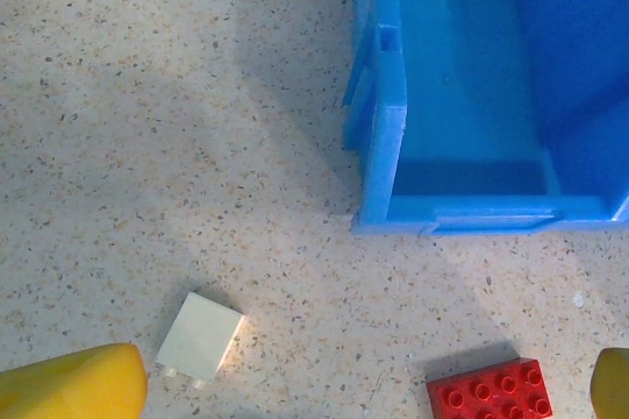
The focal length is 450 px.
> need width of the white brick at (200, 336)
32 millimeters wide.
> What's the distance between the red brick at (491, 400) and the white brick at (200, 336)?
roughly 161 millimeters
